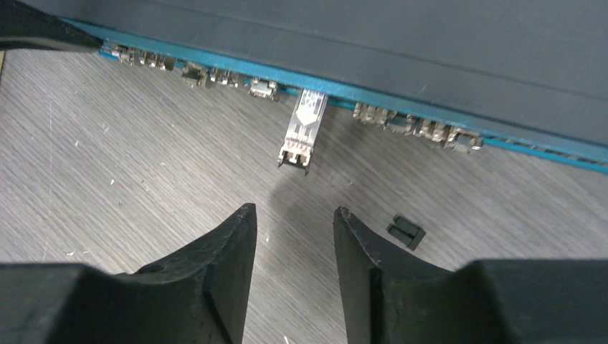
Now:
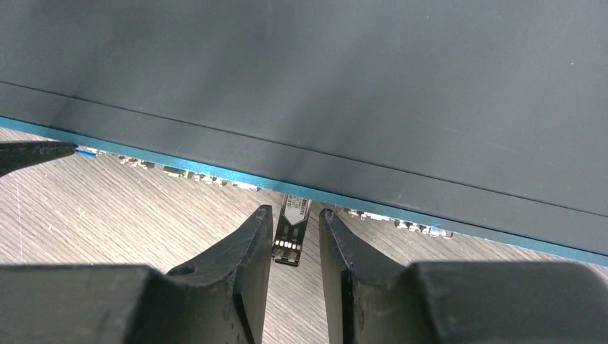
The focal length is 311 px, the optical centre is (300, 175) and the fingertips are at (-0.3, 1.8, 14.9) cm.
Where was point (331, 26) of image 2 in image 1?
out of view
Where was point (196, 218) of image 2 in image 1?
[212, 137]
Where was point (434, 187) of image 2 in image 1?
[463, 79]
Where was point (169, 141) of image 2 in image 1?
[187, 32]
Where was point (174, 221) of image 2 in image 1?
[191, 139]
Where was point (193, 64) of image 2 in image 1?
out of view
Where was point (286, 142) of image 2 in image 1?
[304, 30]
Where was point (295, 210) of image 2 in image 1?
[309, 109]
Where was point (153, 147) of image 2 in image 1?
[170, 38]
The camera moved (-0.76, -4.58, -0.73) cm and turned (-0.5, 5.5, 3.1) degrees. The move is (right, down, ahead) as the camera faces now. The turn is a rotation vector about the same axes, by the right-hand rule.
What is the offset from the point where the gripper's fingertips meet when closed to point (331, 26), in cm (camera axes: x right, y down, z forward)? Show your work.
Match in image 1: out of view, so can't triangulate
Depth by eye ≈ 13.1 cm
Right of the camera = (x - centre x) · depth / focal length = (331 - 300) · 13.1 / 311 = 1.3 cm
Down from the camera = (y - centre y) · depth / focal length = (26 - 175) · 13.1 / 311 = -6.3 cm
From the fingertips = (right, down, depth) - fingertips = (1.3, -6.3, 13.1) - (-0.3, 1.8, 14.9) = (1.6, -8.1, -1.8) cm
Is that point where the fingertips would close? no
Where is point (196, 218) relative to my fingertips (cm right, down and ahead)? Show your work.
Match in image 1: (212, 137)
Lens distortion: small
Without the rotation = (212, 137) rotated by (0.5, -5.5, -3.1) degrees = (177, 139)
Shift in y = 139 - 218 = -79 px
Pixels from centre = 139 - 175 = -36 px
Depth = (focal length · move down - pixels from centre · move ahead) / shift = (311 · (-4.58) - (-36) · (-0.73)) / (-79) = (-1424.38 - 26.28) / (-79) = -1450.66 / (-79) = 18.4 cm
Right of the camera = (x - centre x) · depth / focal length = (196 - 300) · 18.4 / 311 = -6.2 cm
Down from the camera = (y - centre y) · depth / focal length = (218 - 175) · 18.4 / 311 = 2.5 cm
From the fingertips = (right, down, depth) - fingertips = (-6.2, 2.5, 18.4) - (-0.3, 1.8, 14.9) = (-5.9, 0.7, 3.5) cm
Is that point where the fingertips would close? no
